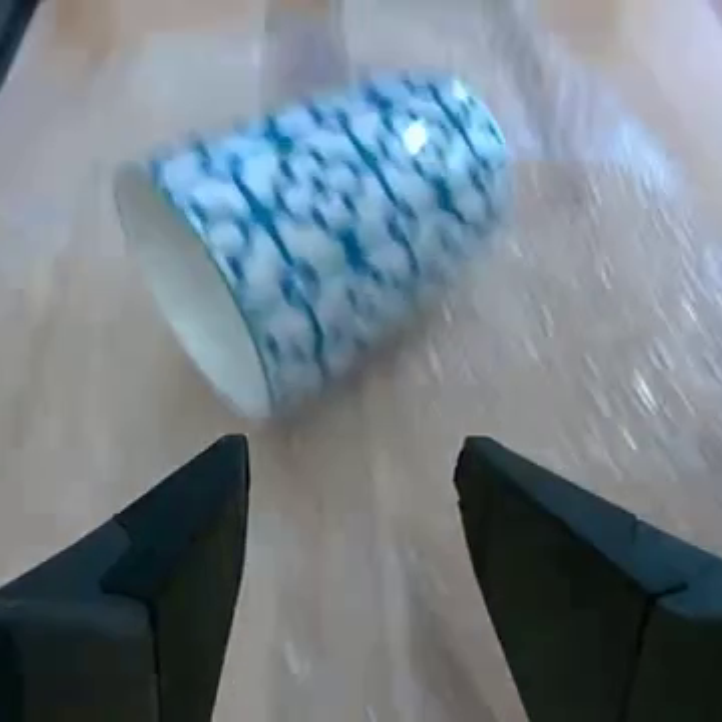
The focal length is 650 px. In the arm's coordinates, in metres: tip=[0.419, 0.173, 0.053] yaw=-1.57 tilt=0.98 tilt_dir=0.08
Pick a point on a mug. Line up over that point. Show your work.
Mug: at (309, 217)
Spot straight below the gripper: (387, 581)
Offset right in the image ≈ -0.012 m
Offset up in the image ≈ 0.070 m
Image right, in the arm's axes = (cos(yaw), sin(yaw)) = (cos(-1.57), sin(-1.57)) = (0.001, -1.000)
Image up, in the arm's axes = (-sin(yaw), cos(yaw)) = (1.000, 0.001)
Move = offset right × image right + offset up × image up = -0.012 × (0.001, -1.000) + 0.070 × (1.000, 0.001) = (0.070, 0.012) m
New position = tip + move = (0.419, 0.173) + (0.070, 0.012) = (0.489, 0.185) m
Length of the move = √(0.070² + 0.012²) = 0.071 m
Lined up to begin with (within 0.02 m)? 0.071 ≥ 0.02, so no
